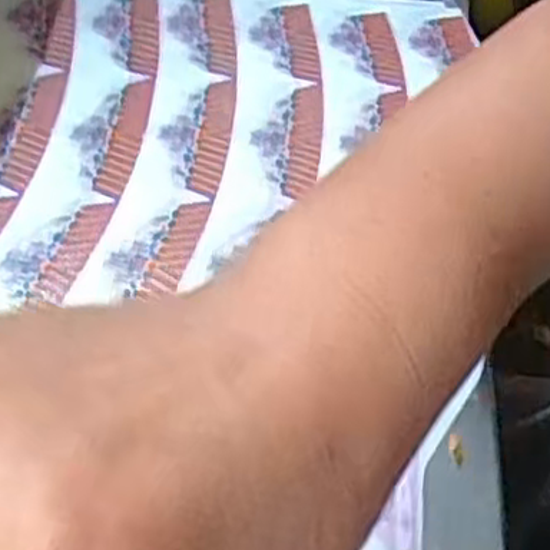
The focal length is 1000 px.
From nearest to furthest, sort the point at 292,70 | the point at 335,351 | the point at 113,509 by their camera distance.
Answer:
the point at 113,509, the point at 335,351, the point at 292,70

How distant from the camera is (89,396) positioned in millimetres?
180

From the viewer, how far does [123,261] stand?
17.64 inches

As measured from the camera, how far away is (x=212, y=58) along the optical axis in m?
0.528

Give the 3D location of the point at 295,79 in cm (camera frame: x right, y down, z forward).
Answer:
(1.0, -10.2, 51.7)

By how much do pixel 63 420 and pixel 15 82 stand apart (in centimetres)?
37.3

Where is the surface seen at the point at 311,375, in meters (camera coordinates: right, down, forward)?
(0.008, 0.020, 0.204)

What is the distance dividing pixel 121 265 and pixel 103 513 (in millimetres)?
287

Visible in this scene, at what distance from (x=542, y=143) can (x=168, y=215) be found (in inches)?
8.83

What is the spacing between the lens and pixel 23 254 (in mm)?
450

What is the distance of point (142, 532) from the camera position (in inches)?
6.49

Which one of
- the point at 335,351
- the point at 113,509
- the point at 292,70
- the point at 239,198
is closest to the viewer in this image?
the point at 113,509

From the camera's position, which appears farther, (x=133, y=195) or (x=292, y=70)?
(x=292, y=70)

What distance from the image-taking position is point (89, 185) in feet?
1.553

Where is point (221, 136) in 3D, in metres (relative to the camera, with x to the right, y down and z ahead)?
(-0.026, -0.068, 0.493)

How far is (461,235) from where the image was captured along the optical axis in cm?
23.5

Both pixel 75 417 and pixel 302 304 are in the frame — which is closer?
pixel 75 417

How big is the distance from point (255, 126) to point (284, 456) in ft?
1.064

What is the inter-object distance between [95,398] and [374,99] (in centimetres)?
35.2

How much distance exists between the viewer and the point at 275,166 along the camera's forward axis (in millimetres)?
481

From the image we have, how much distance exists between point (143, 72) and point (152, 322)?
0.338 metres

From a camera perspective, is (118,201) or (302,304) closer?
(302,304)

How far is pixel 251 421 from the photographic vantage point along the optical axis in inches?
7.41
